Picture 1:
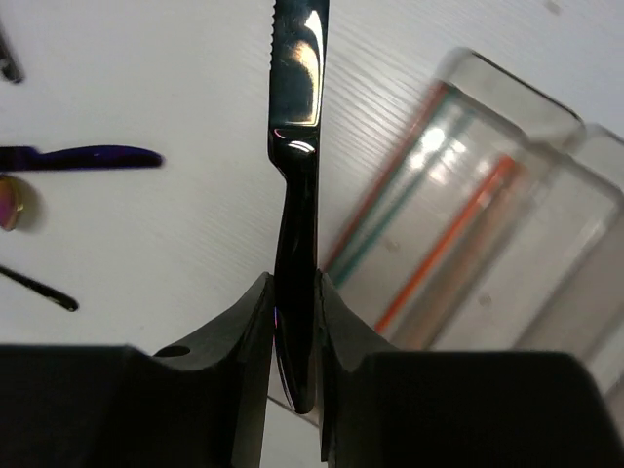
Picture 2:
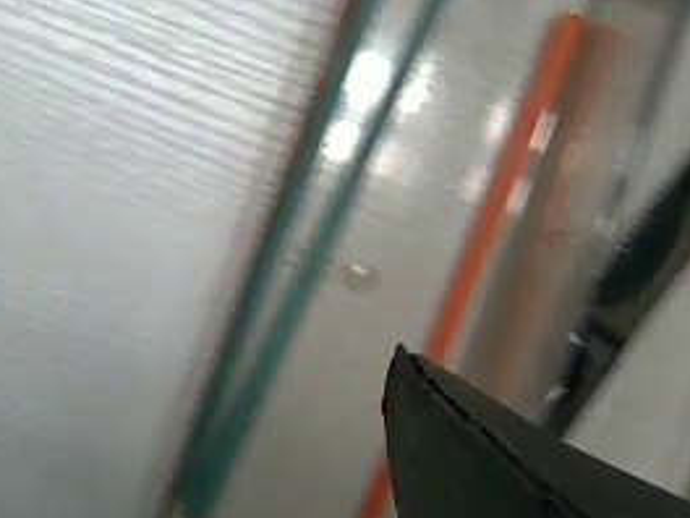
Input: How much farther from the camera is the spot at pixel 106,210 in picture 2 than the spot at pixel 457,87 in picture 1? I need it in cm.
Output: 4.1 centimeters
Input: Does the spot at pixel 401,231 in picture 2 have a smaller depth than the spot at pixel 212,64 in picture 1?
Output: no
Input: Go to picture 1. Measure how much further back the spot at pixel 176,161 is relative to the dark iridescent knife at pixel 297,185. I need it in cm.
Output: 14.9 centimeters
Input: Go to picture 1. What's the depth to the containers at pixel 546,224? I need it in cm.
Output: 26.4 centimeters
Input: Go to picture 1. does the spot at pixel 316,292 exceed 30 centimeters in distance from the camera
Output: no
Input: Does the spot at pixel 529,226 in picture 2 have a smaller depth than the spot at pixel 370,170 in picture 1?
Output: no
